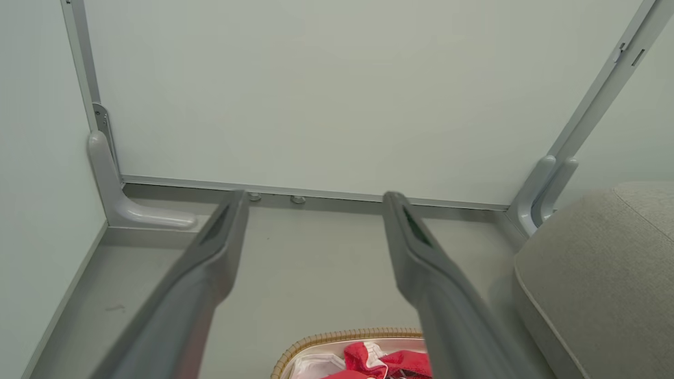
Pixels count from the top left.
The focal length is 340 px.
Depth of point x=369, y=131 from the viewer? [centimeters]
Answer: About 68.9 centimeters
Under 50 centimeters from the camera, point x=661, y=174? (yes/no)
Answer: No
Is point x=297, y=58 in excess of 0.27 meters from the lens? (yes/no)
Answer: Yes
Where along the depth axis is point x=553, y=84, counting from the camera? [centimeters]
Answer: About 69.4 centimeters
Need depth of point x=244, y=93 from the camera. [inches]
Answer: About 23.3 inches
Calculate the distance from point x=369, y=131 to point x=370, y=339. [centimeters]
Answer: About 40.3 centimeters
